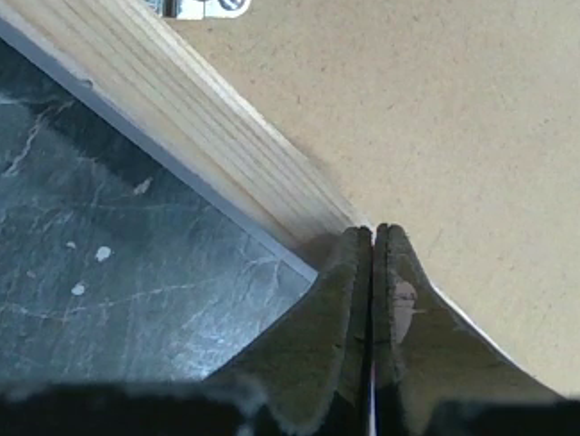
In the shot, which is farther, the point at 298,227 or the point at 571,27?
the point at 571,27

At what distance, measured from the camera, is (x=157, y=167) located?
5.69 inches

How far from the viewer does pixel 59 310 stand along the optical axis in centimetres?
14.3

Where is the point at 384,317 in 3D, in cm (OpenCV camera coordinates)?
(1.2, 1.2, 9.9)

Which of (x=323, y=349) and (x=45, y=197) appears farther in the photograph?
(x=45, y=197)

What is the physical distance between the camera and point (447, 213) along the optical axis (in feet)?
0.631

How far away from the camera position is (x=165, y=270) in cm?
15.3

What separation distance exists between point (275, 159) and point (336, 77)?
0.098ft

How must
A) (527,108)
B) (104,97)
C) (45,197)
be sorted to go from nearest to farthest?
(104,97) < (45,197) < (527,108)

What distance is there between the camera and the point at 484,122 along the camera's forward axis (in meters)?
0.189

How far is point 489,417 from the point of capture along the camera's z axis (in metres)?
0.033

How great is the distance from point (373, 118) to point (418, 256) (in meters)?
0.043

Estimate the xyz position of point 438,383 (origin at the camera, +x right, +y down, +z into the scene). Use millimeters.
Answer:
(15, 16, 77)

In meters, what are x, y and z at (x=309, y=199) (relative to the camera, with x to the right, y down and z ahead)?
(0.004, -0.004, 0.141)

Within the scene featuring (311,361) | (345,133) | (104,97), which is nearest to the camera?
(311,361)

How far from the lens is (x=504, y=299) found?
0.723 ft

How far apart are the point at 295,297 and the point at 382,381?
98 millimetres

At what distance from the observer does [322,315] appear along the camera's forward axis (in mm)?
99

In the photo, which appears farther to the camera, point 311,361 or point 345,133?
point 345,133

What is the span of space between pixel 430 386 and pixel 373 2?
9.8 centimetres

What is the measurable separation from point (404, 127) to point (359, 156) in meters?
0.014

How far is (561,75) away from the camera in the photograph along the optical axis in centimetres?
20.3

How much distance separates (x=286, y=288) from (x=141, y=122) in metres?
0.069
